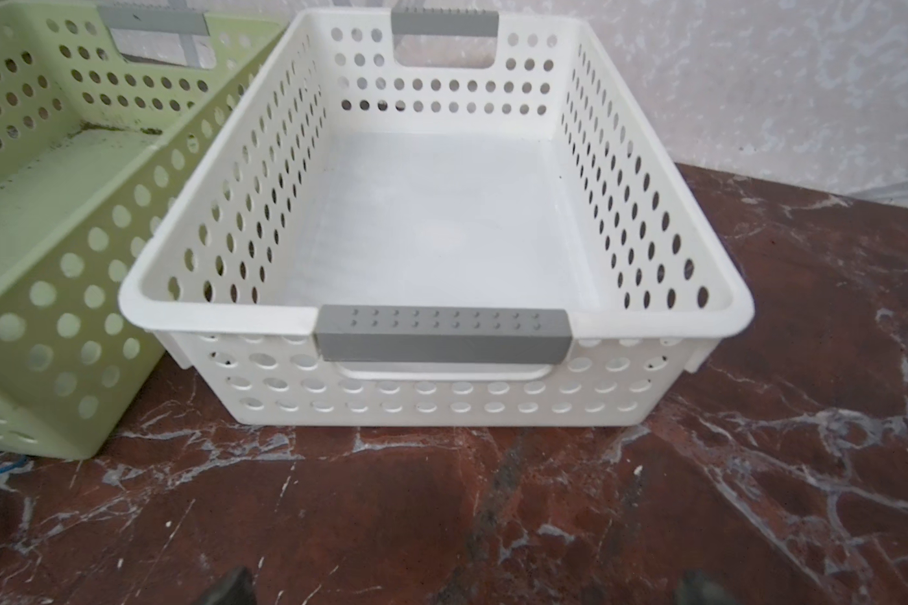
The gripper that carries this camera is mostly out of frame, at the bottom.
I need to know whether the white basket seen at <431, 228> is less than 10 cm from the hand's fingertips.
no
